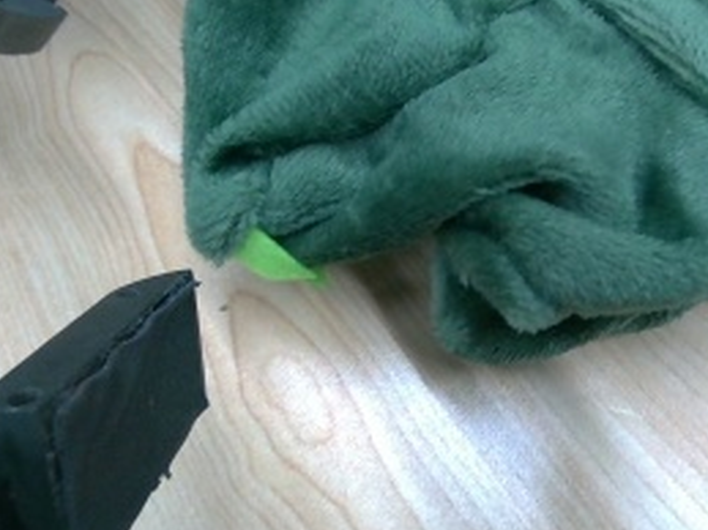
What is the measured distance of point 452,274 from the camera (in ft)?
0.390

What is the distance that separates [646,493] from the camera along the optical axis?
129 millimetres

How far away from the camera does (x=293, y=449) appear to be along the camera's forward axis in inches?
5.48

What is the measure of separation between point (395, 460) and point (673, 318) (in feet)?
0.249

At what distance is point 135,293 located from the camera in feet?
0.278

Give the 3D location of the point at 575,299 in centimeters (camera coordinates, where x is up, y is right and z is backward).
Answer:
(-0.6, 3.9, -10.1)

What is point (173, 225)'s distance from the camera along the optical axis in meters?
0.166

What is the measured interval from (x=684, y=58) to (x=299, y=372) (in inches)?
4.30

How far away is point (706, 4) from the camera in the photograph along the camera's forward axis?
4.56 inches

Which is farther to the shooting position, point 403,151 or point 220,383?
point 220,383

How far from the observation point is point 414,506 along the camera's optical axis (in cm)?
13.2

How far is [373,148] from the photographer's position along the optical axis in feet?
0.405

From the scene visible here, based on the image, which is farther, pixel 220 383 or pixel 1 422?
pixel 220 383

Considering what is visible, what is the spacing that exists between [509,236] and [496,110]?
24 mm

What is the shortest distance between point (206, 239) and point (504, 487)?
0.085 metres

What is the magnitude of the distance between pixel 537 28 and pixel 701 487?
108 millimetres

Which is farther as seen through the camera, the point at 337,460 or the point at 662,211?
the point at 337,460

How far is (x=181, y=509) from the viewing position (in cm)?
13.6

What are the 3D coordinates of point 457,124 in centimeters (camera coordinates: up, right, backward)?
(2.6, 1.9, -10.7)

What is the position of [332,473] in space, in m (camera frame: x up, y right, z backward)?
(-0.047, -0.005, -0.136)

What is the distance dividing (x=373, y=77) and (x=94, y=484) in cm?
8.4

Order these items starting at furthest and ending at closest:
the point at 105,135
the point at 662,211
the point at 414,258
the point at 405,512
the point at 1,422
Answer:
1. the point at 105,135
2. the point at 414,258
3. the point at 405,512
4. the point at 662,211
5. the point at 1,422

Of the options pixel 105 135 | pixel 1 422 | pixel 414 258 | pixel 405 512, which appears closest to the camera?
pixel 1 422
